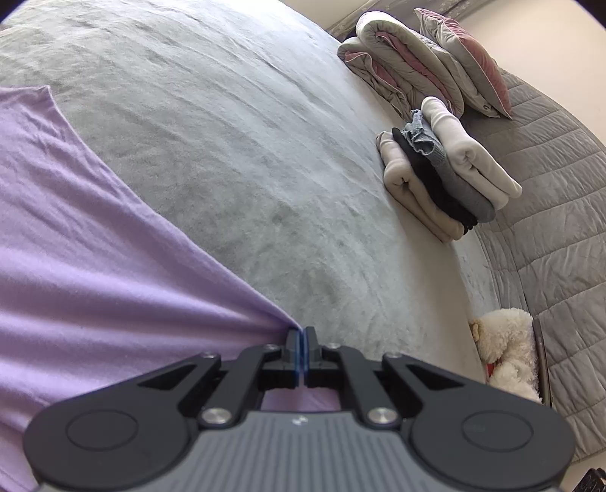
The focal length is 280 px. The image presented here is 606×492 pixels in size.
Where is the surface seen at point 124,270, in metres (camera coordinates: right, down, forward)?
(-0.083, 0.002, 0.117)

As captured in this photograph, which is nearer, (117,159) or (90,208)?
(90,208)

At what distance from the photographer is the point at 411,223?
407 millimetres

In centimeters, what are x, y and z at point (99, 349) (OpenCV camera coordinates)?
(-8.5, 3.5, 9.6)

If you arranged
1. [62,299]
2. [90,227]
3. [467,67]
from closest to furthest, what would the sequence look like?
[62,299] → [90,227] → [467,67]

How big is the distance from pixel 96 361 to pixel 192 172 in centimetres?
13.3

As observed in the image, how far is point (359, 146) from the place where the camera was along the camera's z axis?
408 mm

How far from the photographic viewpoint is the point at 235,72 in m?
0.28

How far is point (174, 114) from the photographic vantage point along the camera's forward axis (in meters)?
0.19

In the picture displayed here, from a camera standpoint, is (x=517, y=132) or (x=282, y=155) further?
(x=517, y=132)

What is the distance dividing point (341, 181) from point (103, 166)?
0.825 feet

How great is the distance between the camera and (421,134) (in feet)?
1.21

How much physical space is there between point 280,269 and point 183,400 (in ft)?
0.43

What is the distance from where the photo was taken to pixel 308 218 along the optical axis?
0.23 meters

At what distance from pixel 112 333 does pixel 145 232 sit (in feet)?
0.18

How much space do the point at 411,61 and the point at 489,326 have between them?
88.1 centimetres

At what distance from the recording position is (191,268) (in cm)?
13.8

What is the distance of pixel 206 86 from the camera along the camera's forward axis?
0.756 ft

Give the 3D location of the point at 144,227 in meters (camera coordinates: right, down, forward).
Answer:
(-0.079, -0.020, 0.129)

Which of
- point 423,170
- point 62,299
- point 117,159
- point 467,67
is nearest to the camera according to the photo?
point 62,299

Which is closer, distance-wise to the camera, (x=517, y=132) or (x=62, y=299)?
(x=62, y=299)

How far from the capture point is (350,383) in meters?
0.08

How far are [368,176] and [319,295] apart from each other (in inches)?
9.44
